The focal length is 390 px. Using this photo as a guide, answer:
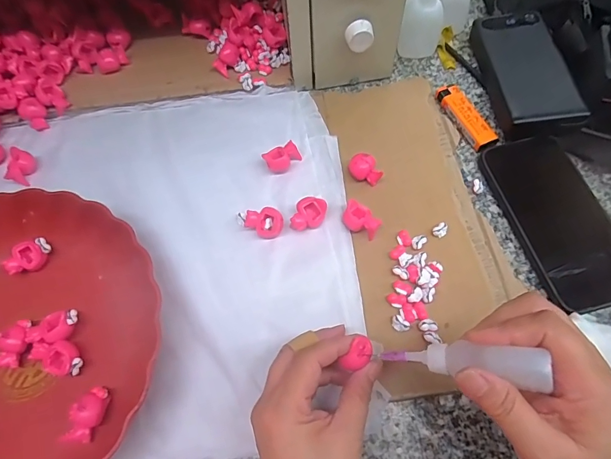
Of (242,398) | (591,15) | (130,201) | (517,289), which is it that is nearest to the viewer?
(242,398)

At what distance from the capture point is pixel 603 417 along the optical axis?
0.618ft

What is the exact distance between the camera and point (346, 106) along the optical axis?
0.410 meters

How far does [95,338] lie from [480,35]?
0.480 m

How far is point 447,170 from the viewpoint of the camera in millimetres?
379

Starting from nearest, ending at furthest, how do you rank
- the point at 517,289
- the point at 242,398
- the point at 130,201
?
the point at 242,398
the point at 517,289
the point at 130,201

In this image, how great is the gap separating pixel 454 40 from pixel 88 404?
19.80 inches

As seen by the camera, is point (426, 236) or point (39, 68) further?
point (39, 68)

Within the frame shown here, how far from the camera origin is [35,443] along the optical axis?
28.7cm

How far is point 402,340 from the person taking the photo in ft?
1.004

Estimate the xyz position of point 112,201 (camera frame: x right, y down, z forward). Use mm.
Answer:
(-182, -27, 369)

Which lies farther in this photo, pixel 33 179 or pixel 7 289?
pixel 33 179

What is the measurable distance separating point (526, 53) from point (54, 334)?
505 mm

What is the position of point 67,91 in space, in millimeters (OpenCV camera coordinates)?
(-256, -149, 423)

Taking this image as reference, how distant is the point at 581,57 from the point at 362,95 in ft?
0.710

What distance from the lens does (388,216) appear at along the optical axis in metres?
0.356

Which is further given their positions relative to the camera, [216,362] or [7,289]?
[7,289]

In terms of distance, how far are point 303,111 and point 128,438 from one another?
31.9 centimetres

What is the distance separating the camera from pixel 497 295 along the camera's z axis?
325mm

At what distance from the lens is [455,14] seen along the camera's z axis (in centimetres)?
44.0

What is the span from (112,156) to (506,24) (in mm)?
440

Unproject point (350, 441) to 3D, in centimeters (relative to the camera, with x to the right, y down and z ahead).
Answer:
(2.7, 12.7, 23.6)

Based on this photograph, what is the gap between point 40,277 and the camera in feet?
1.140
